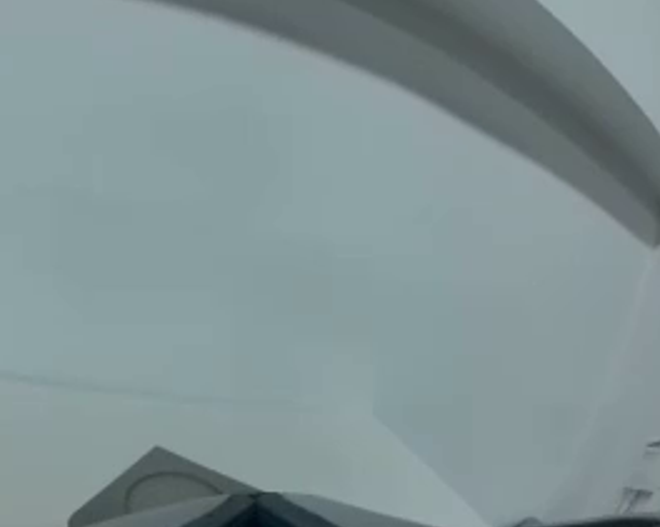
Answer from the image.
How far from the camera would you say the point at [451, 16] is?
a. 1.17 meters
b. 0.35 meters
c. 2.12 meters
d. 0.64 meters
d. 0.64 meters
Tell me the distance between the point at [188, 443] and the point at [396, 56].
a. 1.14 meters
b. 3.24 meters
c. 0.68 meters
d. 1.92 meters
c. 0.68 meters
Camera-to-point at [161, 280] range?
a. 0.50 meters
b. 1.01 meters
a. 0.50 meters
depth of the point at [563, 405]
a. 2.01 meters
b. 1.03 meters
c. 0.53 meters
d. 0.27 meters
b. 1.03 meters
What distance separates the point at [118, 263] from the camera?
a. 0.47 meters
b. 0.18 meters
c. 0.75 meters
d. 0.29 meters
a. 0.47 meters
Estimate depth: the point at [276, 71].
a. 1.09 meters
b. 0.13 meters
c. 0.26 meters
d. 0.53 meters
d. 0.53 meters
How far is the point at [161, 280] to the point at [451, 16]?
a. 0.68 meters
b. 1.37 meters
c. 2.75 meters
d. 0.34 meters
a. 0.68 meters
